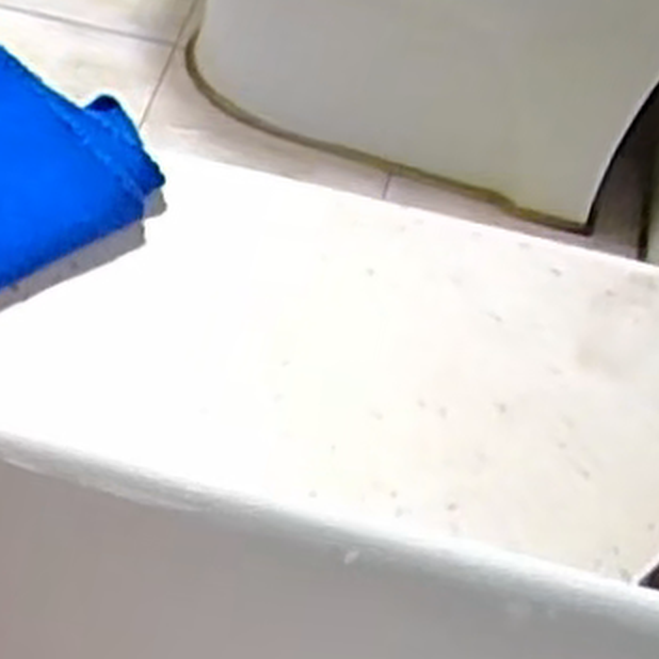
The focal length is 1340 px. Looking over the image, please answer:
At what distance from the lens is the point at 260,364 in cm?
44.7

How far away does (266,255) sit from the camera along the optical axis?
0.47 meters

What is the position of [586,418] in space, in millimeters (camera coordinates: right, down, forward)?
(83, 29, 450)

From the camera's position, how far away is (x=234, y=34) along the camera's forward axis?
173.5 centimetres

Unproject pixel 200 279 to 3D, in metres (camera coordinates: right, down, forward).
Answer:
(-0.045, -0.018, 0.468)

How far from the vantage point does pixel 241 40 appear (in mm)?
1737

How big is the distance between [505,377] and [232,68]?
1.37m

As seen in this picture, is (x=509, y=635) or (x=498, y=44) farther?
(x=498, y=44)

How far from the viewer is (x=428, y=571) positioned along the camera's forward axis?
0.27 metres

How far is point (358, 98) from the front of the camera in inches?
69.21

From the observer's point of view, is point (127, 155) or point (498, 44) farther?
point (498, 44)

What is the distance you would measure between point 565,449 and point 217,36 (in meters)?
1.39

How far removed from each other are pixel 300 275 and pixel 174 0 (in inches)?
48.68

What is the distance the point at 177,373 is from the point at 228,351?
0.02 metres

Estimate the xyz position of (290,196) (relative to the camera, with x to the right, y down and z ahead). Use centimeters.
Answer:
(-1.4, -4.9, 49.0)

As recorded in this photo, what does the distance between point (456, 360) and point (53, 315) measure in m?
0.14

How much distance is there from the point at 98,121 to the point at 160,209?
0.04m

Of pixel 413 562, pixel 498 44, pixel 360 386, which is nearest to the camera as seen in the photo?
pixel 413 562

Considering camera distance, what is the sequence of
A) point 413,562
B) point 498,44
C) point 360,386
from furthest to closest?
point 498,44
point 360,386
point 413,562

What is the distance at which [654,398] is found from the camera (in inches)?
18.08

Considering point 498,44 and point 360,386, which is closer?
point 360,386

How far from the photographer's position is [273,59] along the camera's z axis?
1.74 meters

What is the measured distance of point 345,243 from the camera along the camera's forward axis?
18.73 inches
